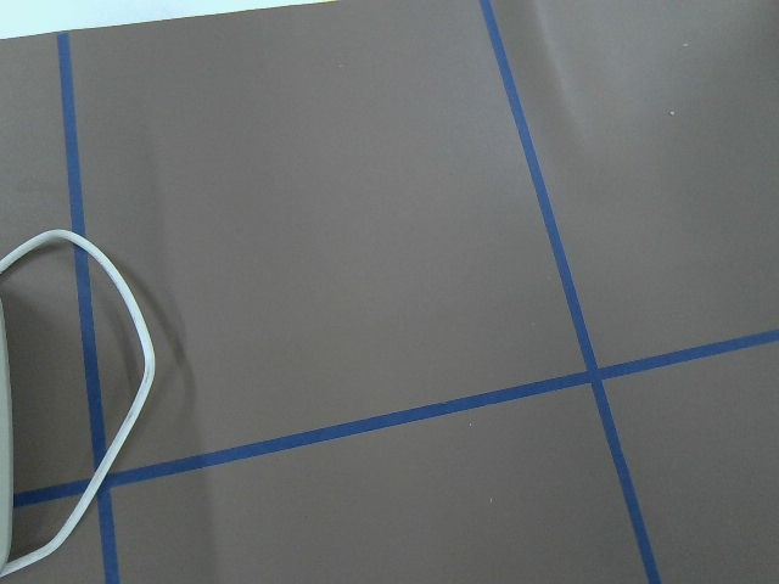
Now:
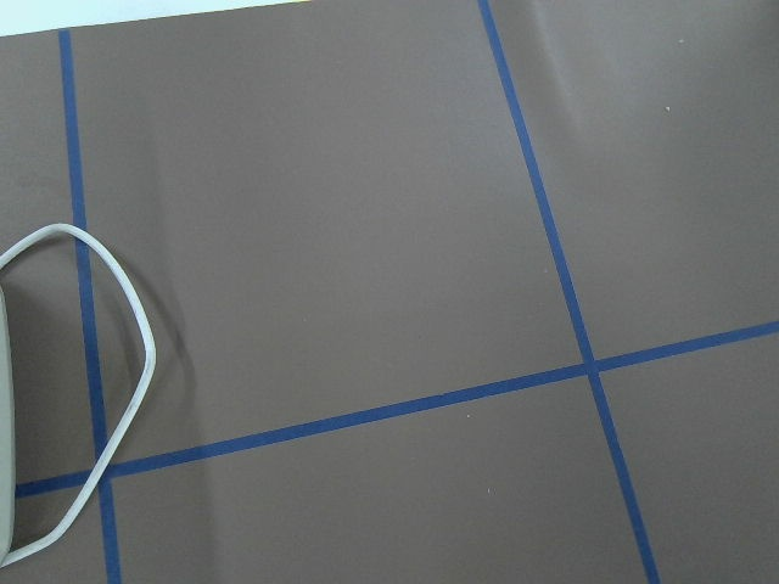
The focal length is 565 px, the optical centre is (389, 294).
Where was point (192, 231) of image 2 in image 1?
[192, 237]
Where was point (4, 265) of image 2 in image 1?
[2, 272]
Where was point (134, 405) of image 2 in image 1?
[133, 414]
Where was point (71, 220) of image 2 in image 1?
[69, 226]
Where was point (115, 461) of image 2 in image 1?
[114, 470]
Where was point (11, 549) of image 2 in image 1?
[9, 559]
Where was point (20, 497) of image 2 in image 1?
[17, 506]
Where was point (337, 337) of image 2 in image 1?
[338, 345]
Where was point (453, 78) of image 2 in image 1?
[455, 82]
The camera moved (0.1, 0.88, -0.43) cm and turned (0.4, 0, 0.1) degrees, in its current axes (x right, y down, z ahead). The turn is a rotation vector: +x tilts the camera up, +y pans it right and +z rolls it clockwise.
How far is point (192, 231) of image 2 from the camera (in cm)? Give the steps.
Same point in image 1: (192, 237)
Lens distortion: small
With the camera's turn undone = (192, 237) rotated by (-0.4, 0, -0.1) degrees = (192, 241)
Disparity in y = 241 - 231 = 10 px
Pixels from centre = 241 - 294 = -53 px
Depth = (focal length * move down - pixels from centre * move ahead) / disparity = (565 * 0.88 - (-53) * (-0.43)) / 10 = (497.2 - 22.79) / 10 = 474.41 / 10 = 47.4 cm
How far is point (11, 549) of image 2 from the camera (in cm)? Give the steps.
Same point in image 1: (9, 559)
Lens distortion: small
With the camera's turn undone = (9, 559) rotated by (-0.4, 0, -0.1) degrees = (8, 564)
Disparity in y = 564 - 549 = 15 px
Pixels from centre = 564 - 294 = 270 px
Depth = (focal length * move down - pixels from centre * move ahead) / disparity = (565 * 0.88 - 270 * (-0.43)) / 15 = (497.2 - (-116.1)) / 15 = 613.3 / 15 = 40.9 cm
